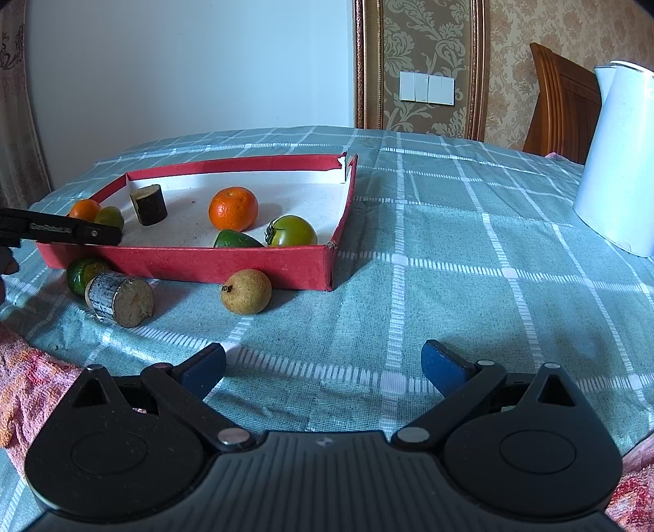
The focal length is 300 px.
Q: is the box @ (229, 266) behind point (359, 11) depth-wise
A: Nope
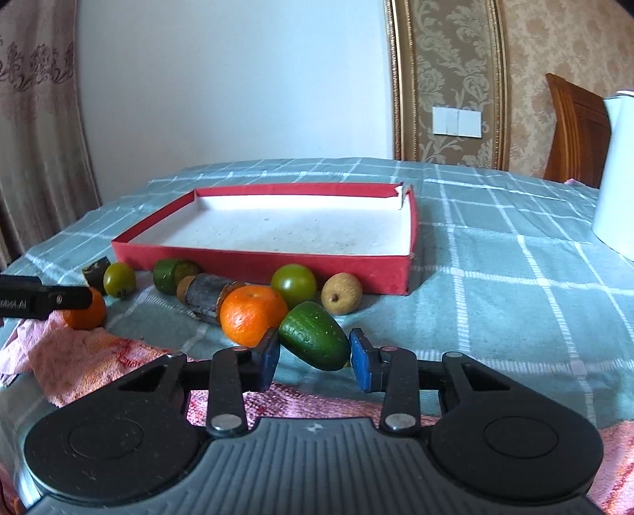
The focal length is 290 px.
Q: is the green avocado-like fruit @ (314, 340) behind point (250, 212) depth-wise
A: Nope
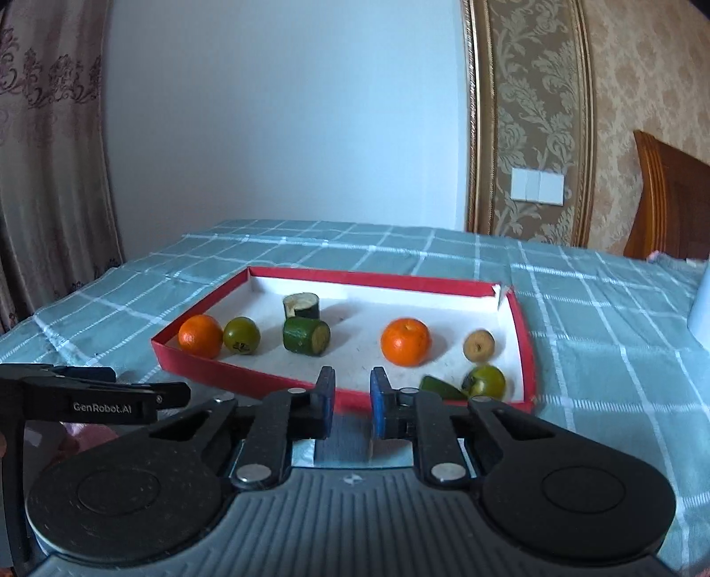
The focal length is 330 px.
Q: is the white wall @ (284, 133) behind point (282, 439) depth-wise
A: Yep
